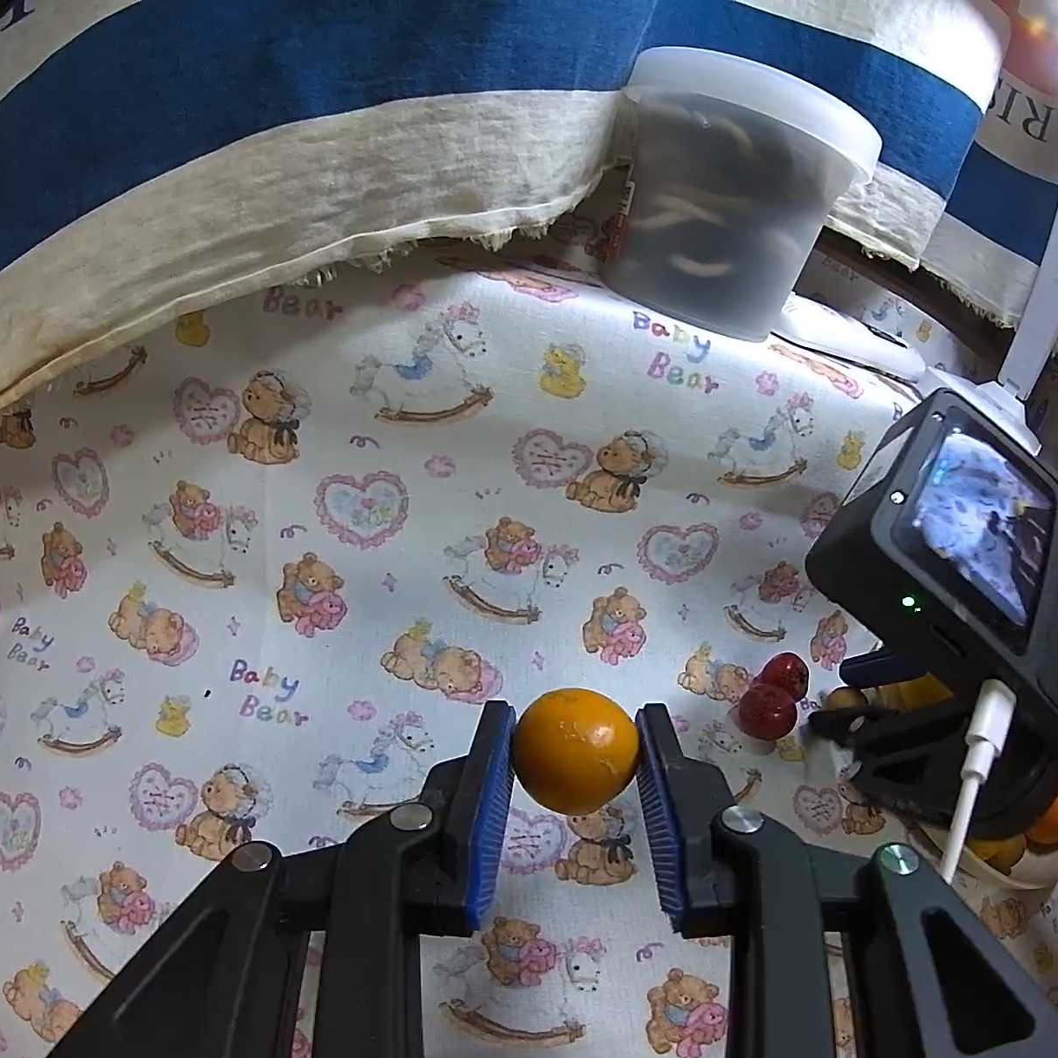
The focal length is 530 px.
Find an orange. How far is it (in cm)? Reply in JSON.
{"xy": [574, 750], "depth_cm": 10.4}
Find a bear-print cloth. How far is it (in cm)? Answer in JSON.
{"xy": [251, 581], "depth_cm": 19.2}
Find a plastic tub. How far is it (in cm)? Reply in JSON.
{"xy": [747, 154], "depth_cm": 13.3}
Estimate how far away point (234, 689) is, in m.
0.176
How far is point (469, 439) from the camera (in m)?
0.181
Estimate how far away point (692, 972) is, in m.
0.141
